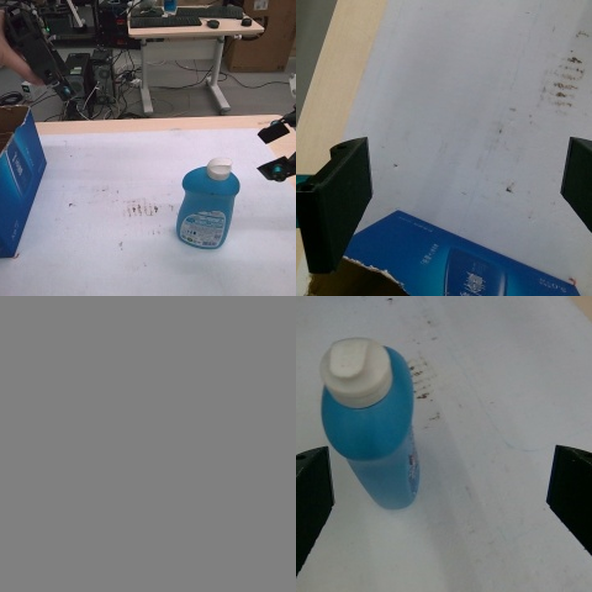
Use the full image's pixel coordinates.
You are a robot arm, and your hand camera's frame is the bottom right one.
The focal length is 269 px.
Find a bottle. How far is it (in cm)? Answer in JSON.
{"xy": [375, 431], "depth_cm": 13.5}
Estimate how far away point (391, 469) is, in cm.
16.8
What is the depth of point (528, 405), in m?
0.326
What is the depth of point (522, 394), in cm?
33.2
